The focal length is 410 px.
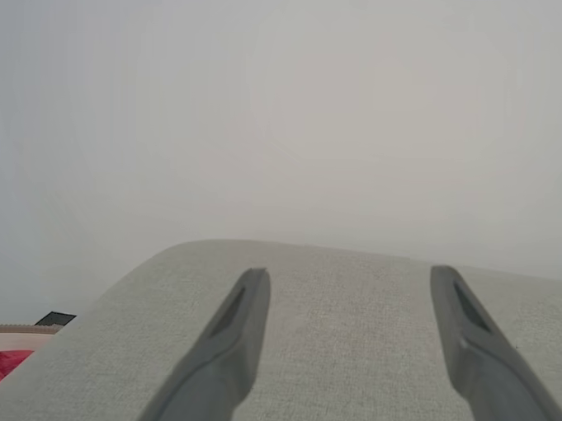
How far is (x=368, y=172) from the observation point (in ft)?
2.097

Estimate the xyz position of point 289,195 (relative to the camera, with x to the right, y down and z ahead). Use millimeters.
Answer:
(16, -26, 693)

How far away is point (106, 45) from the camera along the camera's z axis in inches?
26.41

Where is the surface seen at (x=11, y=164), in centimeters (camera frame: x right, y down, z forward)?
(-48.0, -8.4, 81.8)

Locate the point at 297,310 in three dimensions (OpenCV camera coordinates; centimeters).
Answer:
(1.6, 9.1, 37.3)

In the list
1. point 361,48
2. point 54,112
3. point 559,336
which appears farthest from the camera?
point 54,112

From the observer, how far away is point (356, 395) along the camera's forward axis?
0.909 ft

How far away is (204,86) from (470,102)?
40.5 cm

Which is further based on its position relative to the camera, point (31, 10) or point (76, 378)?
point (31, 10)

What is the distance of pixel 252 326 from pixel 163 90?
65.1cm

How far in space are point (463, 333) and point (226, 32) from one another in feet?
2.024

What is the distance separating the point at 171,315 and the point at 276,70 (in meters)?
0.391

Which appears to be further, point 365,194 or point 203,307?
point 365,194

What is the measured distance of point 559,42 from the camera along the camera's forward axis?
0.486 metres

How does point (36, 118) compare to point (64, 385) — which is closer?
point (64, 385)

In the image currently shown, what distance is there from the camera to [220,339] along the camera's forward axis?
8.1 centimetres

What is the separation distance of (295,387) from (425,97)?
0.451 m

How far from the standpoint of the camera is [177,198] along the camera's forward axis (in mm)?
757

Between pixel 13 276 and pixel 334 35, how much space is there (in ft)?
2.477

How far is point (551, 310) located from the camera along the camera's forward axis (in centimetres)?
34.3

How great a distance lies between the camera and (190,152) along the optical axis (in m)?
0.711

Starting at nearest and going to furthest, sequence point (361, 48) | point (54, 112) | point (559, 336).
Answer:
1. point (559, 336)
2. point (361, 48)
3. point (54, 112)

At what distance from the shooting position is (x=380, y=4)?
1.745ft
